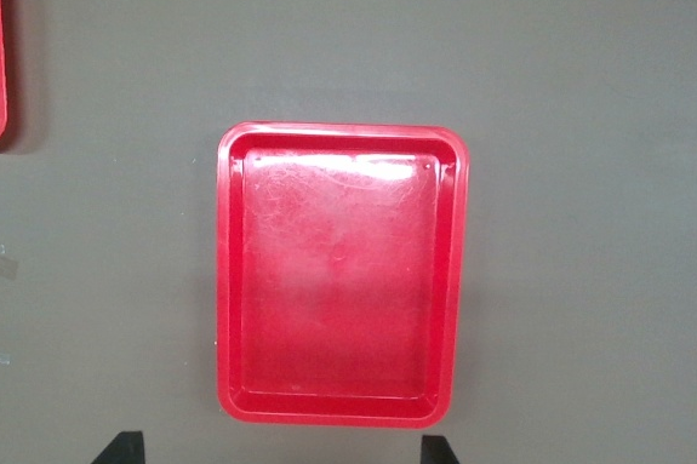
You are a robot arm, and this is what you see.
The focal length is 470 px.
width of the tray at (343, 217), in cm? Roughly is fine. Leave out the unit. 26
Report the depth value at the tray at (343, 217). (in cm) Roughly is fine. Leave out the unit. 53
